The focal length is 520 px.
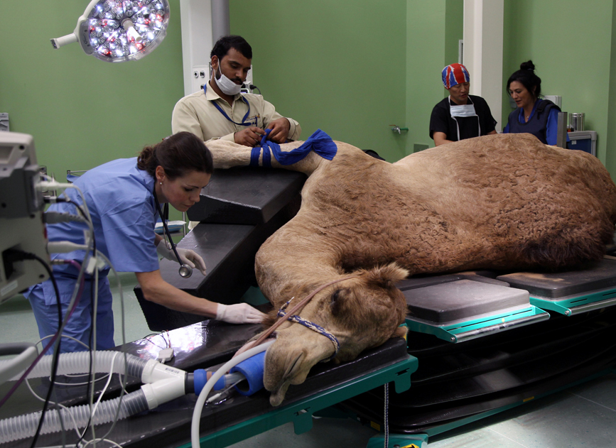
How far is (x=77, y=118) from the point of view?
163 inches

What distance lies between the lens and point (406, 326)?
1.71 metres

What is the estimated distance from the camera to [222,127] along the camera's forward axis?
2807 millimetres

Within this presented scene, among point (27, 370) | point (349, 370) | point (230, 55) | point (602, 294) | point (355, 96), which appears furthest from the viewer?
point (355, 96)

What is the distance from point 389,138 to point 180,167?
4631 mm

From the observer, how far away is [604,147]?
4.59 m

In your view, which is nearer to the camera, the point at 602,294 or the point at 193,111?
the point at 602,294

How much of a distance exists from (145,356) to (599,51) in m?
4.61

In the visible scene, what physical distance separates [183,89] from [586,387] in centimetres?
376

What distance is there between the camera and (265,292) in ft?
6.12

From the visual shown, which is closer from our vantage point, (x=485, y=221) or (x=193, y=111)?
(x=485, y=221)

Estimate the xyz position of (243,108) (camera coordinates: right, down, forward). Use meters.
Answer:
(-0.36, -0.65, 2.91)

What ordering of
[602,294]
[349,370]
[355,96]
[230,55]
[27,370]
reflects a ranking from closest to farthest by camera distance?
[27,370] < [349,370] < [602,294] < [230,55] < [355,96]

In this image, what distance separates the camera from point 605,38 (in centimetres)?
441

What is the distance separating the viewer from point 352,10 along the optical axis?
5.41m

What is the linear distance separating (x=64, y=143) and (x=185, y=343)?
3.13 meters

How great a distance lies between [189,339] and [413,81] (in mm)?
4903

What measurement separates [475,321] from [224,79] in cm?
176

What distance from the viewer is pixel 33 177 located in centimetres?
84

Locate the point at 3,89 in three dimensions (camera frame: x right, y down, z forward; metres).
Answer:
(-2.26, -1.00, 3.83)

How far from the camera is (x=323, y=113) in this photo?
5.39 metres

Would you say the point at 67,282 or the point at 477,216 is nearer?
the point at 67,282

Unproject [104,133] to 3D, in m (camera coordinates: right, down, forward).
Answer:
(-1.68, -0.75, 4.27)
